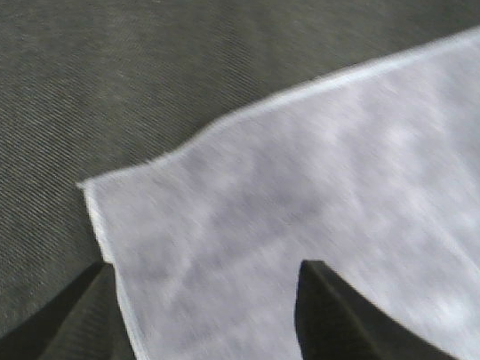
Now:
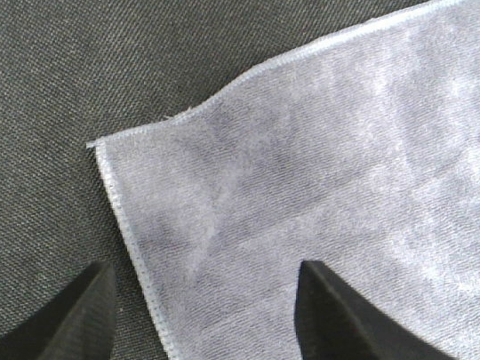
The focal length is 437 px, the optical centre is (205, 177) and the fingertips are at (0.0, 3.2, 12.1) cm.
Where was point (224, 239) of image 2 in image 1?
[198, 270]
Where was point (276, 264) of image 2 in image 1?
[245, 294]
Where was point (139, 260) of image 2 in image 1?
[121, 290]
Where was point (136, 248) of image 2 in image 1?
[118, 279]
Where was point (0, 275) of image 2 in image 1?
out of view
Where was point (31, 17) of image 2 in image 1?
[33, 77]
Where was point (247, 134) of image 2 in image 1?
[218, 177]
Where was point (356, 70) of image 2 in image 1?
[311, 123]
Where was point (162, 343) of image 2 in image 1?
out of view
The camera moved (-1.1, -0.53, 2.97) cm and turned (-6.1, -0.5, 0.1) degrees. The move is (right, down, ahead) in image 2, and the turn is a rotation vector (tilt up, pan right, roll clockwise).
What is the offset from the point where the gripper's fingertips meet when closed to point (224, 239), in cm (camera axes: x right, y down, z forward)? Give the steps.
Same point in image 1: (198, 270)
Lens distortion: small
Without the rotation = (198, 270) rotated by (6.1, 0.5, -0.1) degrees = (202, 222)
Shift in x = 202 − 224 = -22 px
Pixels from centre = 202 − 205 = -3 px
Depth = (focal length × move right − pixels from centre × move ahead) ÷ shift = (437 × (-1.1) − (-3) × 2.97) ÷ (-22) = (-480.7 − (-8.91)) ÷ (-22) = -471.79 ÷ (-22) = 21.4 cm
Right of the camera = (x − centre x) × depth ÷ focal length = (224 − 205) × 21.4 ÷ 437 = 0.9 cm
Down from the camera = (y − centre y) × depth ÷ focal length = (239 − 177) × 21.4 ÷ 437 = 3.0 cm
Offset = (right, down, depth) − fingertips = (0.9, 3.0, 21.4) − (0.0, 3.2, 12.1) = (0.9, -0.2, 9.3) cm
Would closing now pinch that exact spot? no
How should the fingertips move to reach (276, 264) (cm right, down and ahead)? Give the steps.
Same point in image 1: (245, 294)
Lens distortion: small
Without the rotation = (245, 294) rotated by (6.1, 0.5, -0.1) degrees = (248, 245)
Shift in x = 248 − 276 = -28 px
Pixels from centre = 248 − 205 = 43 px
Depth = (focal length × move right − pixels from centre × move ahead) ÷ shift = (437 × (-1.1) − 43 × 2.97) ÷ (-28) = (-480.7 − 127.71) ÷ (-28) = -608.41 ÷ (-28) = 21.7 cm
Right of the camera = (x − centre x) × depth ÷ focal length = (276 − 205) × 21.7 ÷ 437 = 3.5 cm
Down from the camera = (y − centre y) × depth ÷ focal length = (264 − 177) × 21.7 ÷ 437 = 4.3 cm
Offset = (right, down, depth) − fingertips = (3.5, 4.3, 21.7) − (0.0, 3.2, 12.1) = (3.5, 1.1, 9.6) cm
Would closing now pinch that exact spot? no
